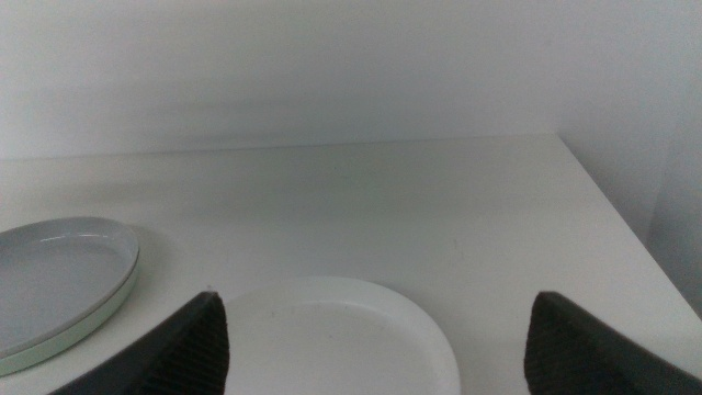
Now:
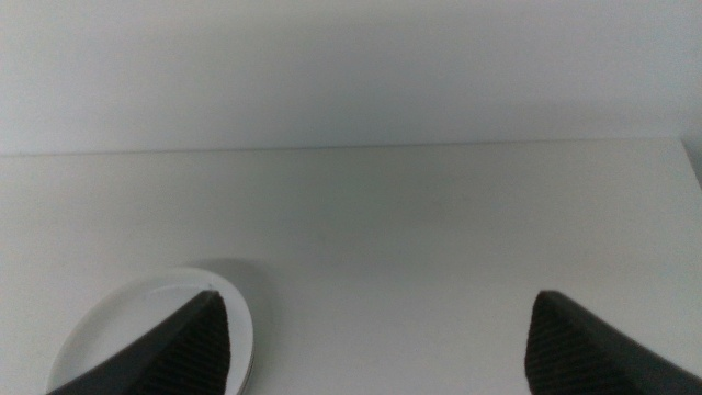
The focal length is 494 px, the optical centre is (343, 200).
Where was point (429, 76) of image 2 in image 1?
[332, 67]
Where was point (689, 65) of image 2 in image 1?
[546, 57]
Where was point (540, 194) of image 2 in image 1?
[434, 169]
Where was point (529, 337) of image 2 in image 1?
on the gripper
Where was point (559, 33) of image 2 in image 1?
[436, 25]
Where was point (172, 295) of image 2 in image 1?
[55, 243]
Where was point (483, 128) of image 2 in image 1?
[384, 125]
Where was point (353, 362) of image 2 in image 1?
[241, 278]
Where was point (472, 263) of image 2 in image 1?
[369, 210]
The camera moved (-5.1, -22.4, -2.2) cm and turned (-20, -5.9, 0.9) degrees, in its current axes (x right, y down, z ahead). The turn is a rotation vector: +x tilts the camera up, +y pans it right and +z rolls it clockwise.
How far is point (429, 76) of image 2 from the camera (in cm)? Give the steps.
Match in image 1: (332, 67)
Lens distortion: small
With the camera's turn undone = (332, 67) rotated by (20, 5.9, -0.9) degrees = (382, -148)
Shift in y = -148 − 76 = -224 px
Pixels from centre = -148 − 200 = -348 px
Depth = (focal length × move down − pixels from centre × move ahead) / shift = (494 × (-22.4) − (-348) × (-2.2)) / (-224) = (-11065.6 − 765.6) / (-224) = -11831.2 / (-224) = 52.8 cm
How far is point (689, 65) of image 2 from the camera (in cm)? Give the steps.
Match in image 1: (546, 57)
Lens distortion: small
With the camera's turn undone = (546, 57) rotated by (20, 5.9, -0.9) degrees = (653, -182)
Shift in y = -182 − 65 = -247 px
Pixels from centre = -182 − 200 = -382 px
Depth = (focal length × move down − pixels from centre × move ahead) / shift = (494 × (-22.4) − (-382) × (-2.2)) / (-247) = (-11065.6 − 840.4) / (-247) = -11906 / (-247) = 48.2 cm
